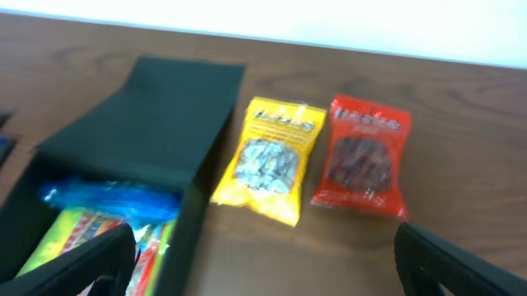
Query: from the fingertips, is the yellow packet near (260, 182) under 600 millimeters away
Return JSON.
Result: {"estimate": true}
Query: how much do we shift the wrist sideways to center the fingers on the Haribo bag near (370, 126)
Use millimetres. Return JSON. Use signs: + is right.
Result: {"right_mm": 155}
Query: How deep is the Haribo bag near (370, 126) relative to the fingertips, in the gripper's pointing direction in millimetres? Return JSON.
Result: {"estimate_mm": 288}
